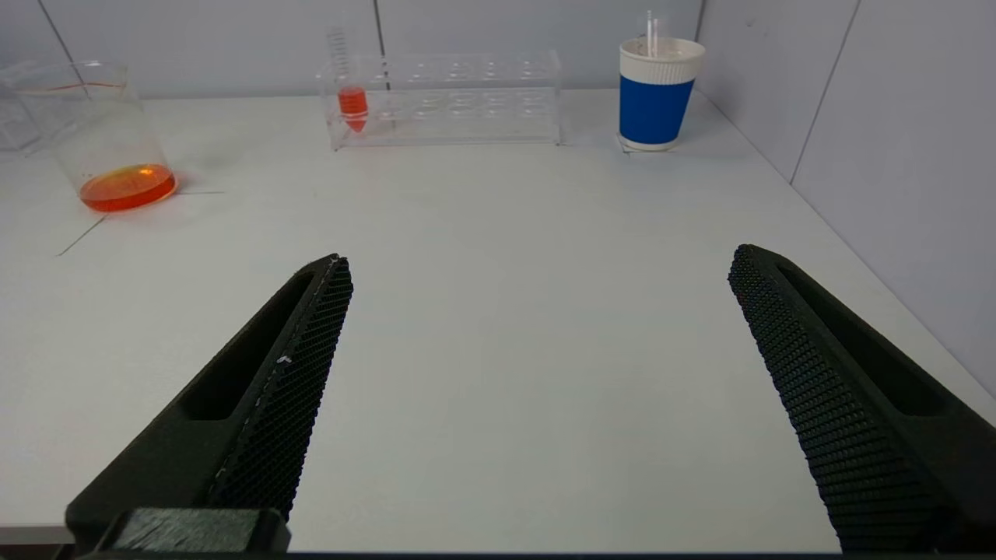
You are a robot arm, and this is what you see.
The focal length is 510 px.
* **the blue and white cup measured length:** 10.8 cm
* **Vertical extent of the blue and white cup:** 9.1 cm
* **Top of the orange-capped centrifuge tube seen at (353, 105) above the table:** 5.3 cm
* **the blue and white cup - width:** 6.3 cm
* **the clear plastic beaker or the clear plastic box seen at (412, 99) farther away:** The clear plastic box
